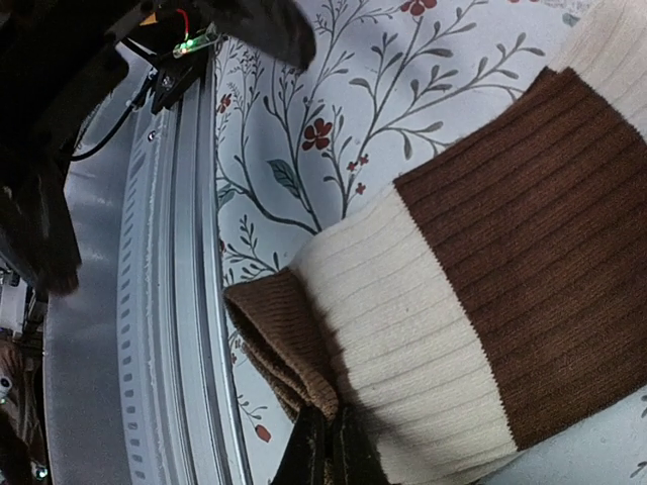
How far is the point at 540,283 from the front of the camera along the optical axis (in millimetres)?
69

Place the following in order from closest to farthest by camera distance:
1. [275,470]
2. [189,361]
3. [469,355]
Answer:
[469,355] < [275,470] < [189,361]

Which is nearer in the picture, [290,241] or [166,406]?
[290,241]

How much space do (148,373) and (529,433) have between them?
19.2 centimetres

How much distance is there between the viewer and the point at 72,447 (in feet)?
0.86

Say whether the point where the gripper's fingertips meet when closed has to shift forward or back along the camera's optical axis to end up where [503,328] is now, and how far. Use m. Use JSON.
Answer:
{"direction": "back", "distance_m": 0.022}

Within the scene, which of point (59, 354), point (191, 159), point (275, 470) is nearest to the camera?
point (275, 470)

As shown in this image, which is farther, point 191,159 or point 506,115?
point 191,159

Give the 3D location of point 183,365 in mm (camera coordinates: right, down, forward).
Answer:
(-72, 63, 157)

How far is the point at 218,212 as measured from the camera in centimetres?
16.6

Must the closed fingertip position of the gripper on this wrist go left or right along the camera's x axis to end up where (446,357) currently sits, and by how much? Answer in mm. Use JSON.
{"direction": "right", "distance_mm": 29}

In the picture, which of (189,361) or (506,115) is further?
(189,361)

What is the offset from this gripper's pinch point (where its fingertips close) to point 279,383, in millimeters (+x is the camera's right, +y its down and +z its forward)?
(-16, -6, 12)

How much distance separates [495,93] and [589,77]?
0.105 ft

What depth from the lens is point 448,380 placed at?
77 millimetres

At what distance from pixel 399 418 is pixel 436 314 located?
2.9 centimetres

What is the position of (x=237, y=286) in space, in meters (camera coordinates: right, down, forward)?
(-0.027, 0.014, 0.101)

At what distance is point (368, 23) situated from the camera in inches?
5.40

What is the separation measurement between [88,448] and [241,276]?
0.27 meters

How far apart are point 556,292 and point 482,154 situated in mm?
42

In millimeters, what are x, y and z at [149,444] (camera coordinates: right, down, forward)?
(-104, 120, 161)

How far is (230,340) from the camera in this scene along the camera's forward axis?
0.14 metres

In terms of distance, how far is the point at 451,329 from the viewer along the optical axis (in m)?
0.08

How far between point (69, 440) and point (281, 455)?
35.4cm

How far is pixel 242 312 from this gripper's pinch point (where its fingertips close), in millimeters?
42

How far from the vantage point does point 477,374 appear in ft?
0.24

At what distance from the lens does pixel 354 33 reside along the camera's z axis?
141 millimetres
